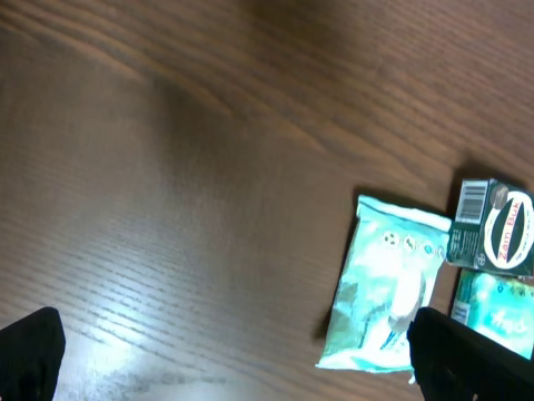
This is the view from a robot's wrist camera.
To place a caption next to the white-green package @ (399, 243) inside the gap between the white-green package and the gripper, should it sit to the right or left of the white-green package?
left
In a 1x2 grid whose cells are indexed by decreasing x, which cell contains the white-green package, column 1 or column 0?
column 0
A stop to keep the barcode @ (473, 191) from being dragged toward the gripper should go on which side of the barcode, left or right, in the camera's view?
left
